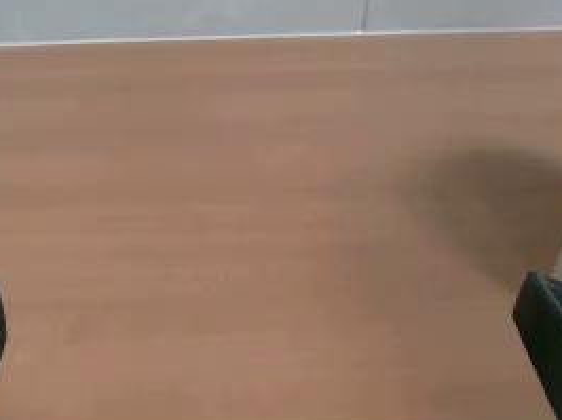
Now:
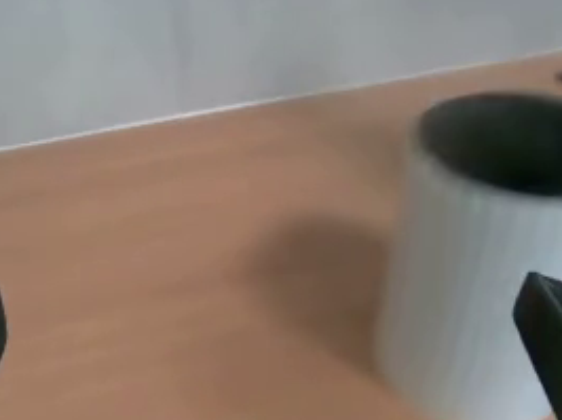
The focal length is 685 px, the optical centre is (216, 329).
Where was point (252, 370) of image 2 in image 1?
[399, 282]
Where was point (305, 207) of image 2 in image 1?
[481, 135]
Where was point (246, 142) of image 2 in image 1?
[421, 66]
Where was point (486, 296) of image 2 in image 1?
out of view
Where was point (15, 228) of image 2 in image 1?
[161, 112]
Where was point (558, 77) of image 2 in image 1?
out of view
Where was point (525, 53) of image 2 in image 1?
out of view
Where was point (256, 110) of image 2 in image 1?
[437, 39]
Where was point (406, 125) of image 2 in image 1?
out of view
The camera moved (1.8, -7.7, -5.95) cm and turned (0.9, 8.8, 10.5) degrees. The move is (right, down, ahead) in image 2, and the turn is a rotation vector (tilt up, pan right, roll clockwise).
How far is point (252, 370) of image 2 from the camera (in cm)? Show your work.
In image 1: (399, 282)
Lens distortion: small
Without the rotation = (399, 282) rotated by (-0.9, -8.8, -10.5) degrees = (280, 272)
Shift in y = 272 - 370 = -98 px
Pixels from centre = 272 - 329 = -57 px
Depth = (focal length * move down - pixels from centre * move ahead) / shift = (685 * (-7.7) - (-57) * (-5.95)) / (-98) = (-5274.5 - 339.15) / (-98) = -5613.65 / (-98) = 57.3 cm
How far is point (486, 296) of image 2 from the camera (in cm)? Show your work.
In image 1: out of view, so can't triangulate
Estimated depth ≈ 43.0 cm
